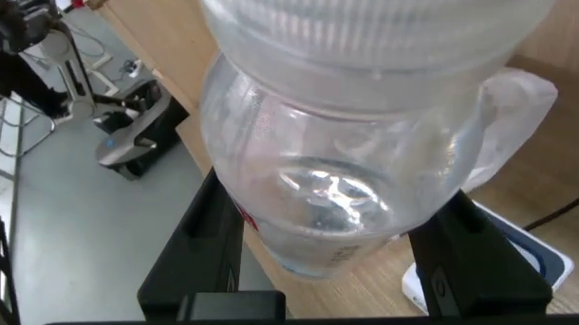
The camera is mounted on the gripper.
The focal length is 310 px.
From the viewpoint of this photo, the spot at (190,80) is 0.662 m away.
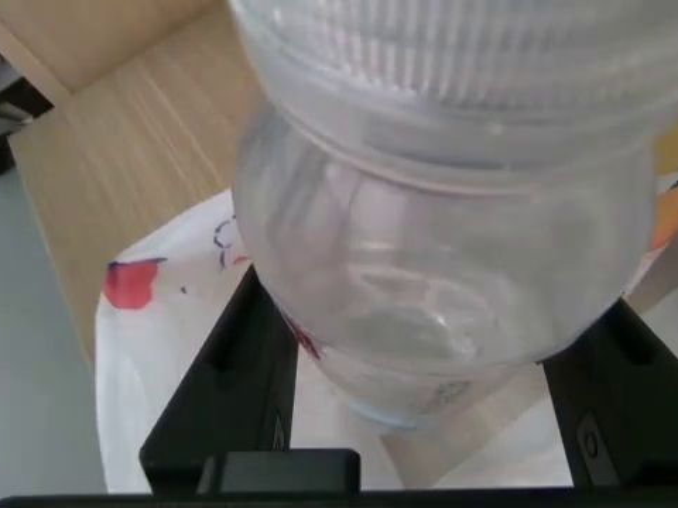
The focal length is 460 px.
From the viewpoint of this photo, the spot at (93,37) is 0.431 m away.
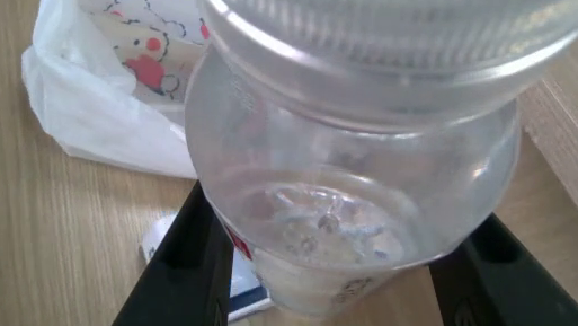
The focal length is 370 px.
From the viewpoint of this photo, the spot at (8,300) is 0.264 m away.
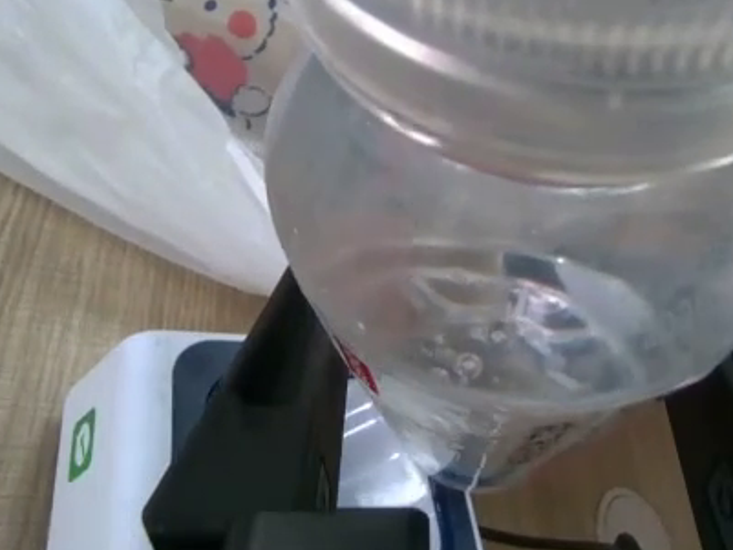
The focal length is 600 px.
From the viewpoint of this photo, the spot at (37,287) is 0.233 m away.
